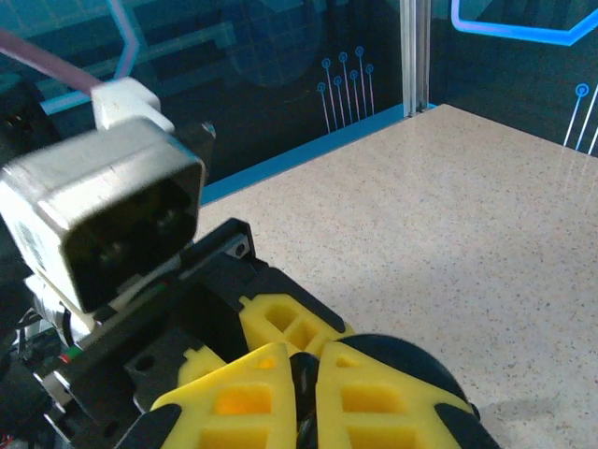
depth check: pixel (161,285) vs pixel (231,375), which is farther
pixel (161,285)

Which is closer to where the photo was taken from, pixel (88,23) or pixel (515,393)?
pixel (515,393)

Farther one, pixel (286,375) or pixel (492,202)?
pixel (492,202)

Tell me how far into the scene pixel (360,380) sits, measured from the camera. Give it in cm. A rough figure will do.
approx. 7 cm

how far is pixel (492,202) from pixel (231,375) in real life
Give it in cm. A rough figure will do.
approx. 50 cm

